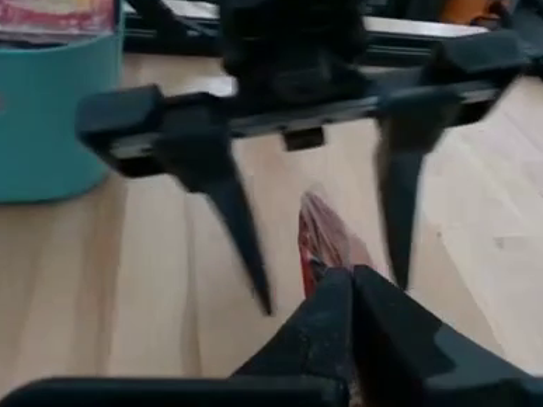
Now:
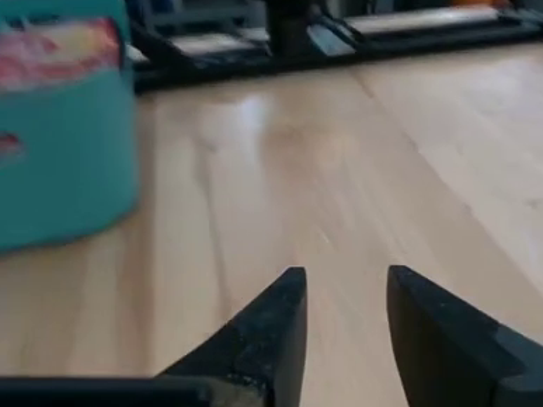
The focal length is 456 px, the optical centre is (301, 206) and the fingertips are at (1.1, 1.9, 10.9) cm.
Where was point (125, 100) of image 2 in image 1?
[114, 66]
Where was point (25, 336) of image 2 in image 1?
out of view
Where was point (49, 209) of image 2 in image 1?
[17, 170]
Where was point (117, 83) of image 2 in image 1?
[110, 49]
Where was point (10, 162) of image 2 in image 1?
out of view
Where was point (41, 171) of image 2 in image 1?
[16, 131]
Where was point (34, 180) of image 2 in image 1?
[6, 139]
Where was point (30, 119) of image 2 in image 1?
[15, 77]
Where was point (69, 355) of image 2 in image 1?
[21, 337]
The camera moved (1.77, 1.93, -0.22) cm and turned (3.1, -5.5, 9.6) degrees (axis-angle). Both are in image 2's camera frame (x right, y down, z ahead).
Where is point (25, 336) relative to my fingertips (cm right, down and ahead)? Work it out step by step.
Match in image 1: out of view, so can't triangulate
Depth ~ 26.2 cm
Right of the camera = (x - centre x) * depth / focal length = (25 - 301) * 26.2 / 456 = -15.9 cm
Down from the camera = (y - centre y) * depth / focal length = (336 - 206) * 26.2 / 456 = 7.5 cm
Offset = (right, down, depth) - fingertips = (-15.9, 7.5, 26.2) - (1.1, 1.9, 10.9) = (-17.0, 5.6, 15.3) cm
Would the fingertips close on that exact spot? no
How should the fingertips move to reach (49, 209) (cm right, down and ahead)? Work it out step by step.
Match in image 1: (17, 170)
Lens distortion: small
Without the rotation = (17, 170) rotated by (-3.1, 5.5, -9.6) degrees = (74, 238)
Parallax in y = 238 - 209 = 29 px
Pixels from centre = 238 - 206 = 32 px
Depth = (focal length * move down - pixels from centre * move ahead) / parallax = (456 * 1.93 - 32 * (-0.22)) / 29 = (880.08 - (-7.04)) / 29 = 887.12 / 29 = 30.6 cm
Right of the camera = (x - centre x) * depth / focal length = (49 - 301) * 30.6 / 456 = -16.9 cm
Down from the camera = (y - centre y) * depth / focal length = (209 - 206) * 30.6 / 456 = 0.2 cm
Offset = (right, down, depth) - fingertips = (-16.9, 0.2, 30.6) - (1.1, 1.9, 10.9) = (-18.0, -1.7, 19.7) cm
Would the fingertips close on that exact spot? no
